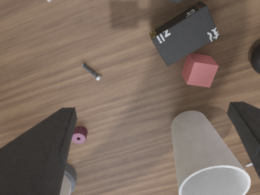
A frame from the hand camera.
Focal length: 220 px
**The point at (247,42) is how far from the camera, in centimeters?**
Its depth is about 26.8 cm.

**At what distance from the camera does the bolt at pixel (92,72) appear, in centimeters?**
Roughly 27.8 cm from the viewpoint.

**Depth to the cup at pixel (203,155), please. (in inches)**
9.4 in from the camera.

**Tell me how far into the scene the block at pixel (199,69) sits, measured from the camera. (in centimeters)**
25.4 cm.

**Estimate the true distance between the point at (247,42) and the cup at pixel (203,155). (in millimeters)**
Somewhere around 148 mm.

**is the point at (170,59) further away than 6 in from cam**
yes

